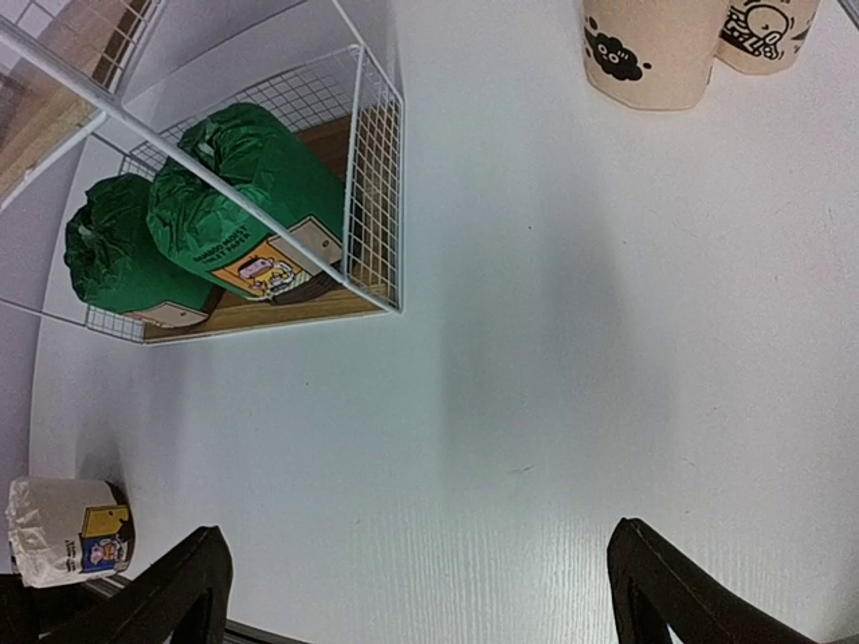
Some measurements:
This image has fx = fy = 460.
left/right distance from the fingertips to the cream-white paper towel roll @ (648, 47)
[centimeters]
15 to the right
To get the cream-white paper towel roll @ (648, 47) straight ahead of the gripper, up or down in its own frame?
up
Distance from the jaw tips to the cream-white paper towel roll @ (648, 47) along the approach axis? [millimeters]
227
